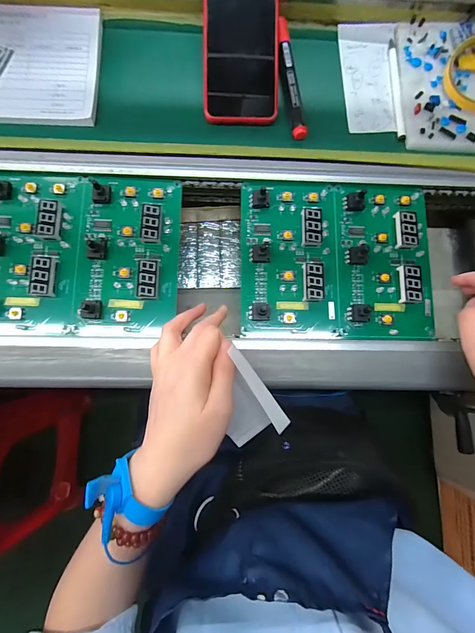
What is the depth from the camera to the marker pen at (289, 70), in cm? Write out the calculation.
Edges: (279, 16), (303, 140)
True span across the view ≈ 13.7 cm
Apparent span = √((303 − 279)² + (140 − 16)²) = 126 px
Focal length ≈ 320 px
Depth = focal length × true span / apparent span = 320 × 13.7 / 126 = 34.8 cm
